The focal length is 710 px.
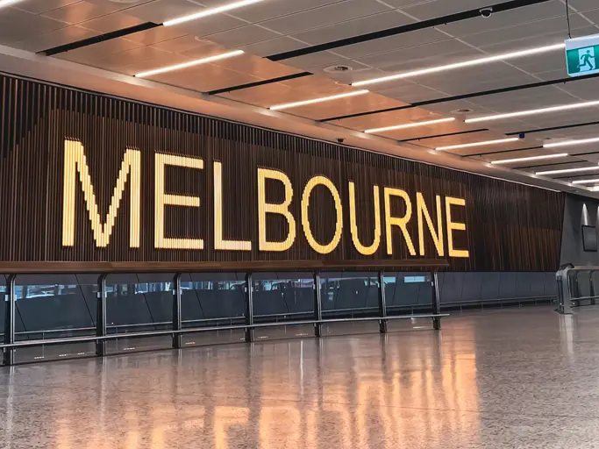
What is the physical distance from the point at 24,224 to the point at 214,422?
8.01 meters

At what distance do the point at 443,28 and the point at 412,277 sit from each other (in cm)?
1057

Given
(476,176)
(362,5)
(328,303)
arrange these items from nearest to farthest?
(362,5), (328,303), (476,176)

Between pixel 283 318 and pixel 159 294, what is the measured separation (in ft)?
9.92

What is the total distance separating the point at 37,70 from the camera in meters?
10.0

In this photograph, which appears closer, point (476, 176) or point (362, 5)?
point (362, 5)

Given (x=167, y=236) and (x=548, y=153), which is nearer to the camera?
(x=167, y=236)

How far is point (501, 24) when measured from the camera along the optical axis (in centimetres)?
855

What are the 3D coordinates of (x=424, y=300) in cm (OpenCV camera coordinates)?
(336, 203, 1891)

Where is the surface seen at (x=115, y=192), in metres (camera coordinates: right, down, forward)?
(-2.89, -0.50, 11.14)

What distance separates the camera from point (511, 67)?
33.7 ft

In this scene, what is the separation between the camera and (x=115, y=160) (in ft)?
37.0

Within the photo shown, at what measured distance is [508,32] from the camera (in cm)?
885

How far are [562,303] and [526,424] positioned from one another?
11.9 m

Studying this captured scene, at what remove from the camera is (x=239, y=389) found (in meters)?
4.01

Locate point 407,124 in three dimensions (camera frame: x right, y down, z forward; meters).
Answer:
(2.19, -2.04, 14.33)

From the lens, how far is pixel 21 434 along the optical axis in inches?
112

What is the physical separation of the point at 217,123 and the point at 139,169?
2.21 m

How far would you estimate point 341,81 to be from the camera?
426 inches

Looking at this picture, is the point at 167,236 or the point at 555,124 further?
the point at 555,124

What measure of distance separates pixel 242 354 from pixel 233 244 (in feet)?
21.1

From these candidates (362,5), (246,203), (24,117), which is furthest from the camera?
(246,203)

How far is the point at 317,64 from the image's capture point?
392 inches
